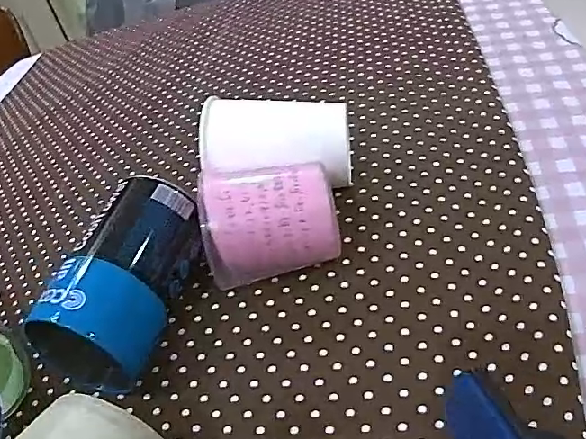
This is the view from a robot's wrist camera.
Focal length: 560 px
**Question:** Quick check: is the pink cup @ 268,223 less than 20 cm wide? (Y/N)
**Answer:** Y

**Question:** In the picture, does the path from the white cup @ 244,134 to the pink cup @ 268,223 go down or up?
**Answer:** down

